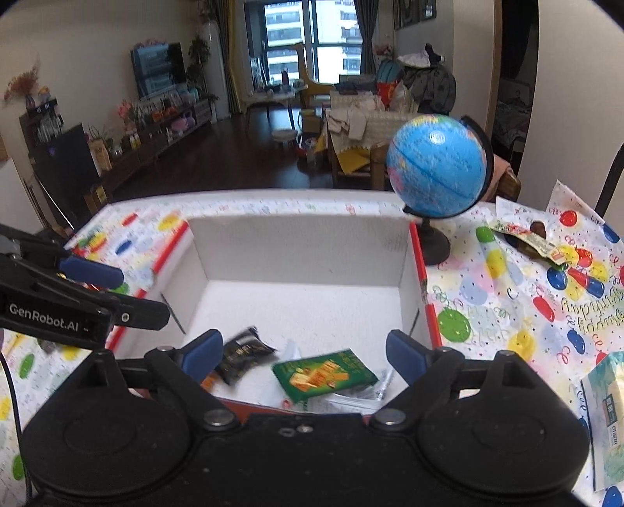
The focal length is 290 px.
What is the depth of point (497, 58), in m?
1.225
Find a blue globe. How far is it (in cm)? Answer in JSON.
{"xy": [436, 165], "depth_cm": 29.2}
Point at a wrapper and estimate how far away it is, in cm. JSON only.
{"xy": [526, 241], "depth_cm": 38.0}
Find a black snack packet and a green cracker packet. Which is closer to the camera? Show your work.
Black snack packet: pixel (243, 353), depth: about 28.7 cm
Green cracker packet: pixel (323, 374), depth: about 24.1 cm
Compare the depths: 24.1 < 28.7
Closer: green cracker packet
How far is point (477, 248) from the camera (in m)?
0.401
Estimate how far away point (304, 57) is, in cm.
366.7
